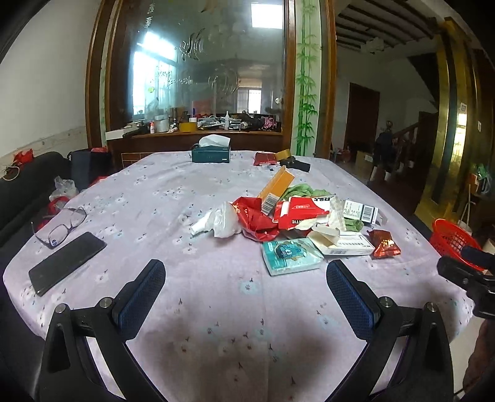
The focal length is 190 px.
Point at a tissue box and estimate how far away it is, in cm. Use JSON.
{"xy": [210, 154], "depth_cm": 69.3}
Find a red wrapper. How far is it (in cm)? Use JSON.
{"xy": [380, 239], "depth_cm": 25.5}
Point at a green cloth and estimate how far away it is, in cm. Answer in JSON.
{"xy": [301, 190], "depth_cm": 34.3}
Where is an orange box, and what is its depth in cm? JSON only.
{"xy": [270, 194], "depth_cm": 33.1}
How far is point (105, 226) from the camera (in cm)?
30.6
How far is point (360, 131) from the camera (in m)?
3.991
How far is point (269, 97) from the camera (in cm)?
104.5
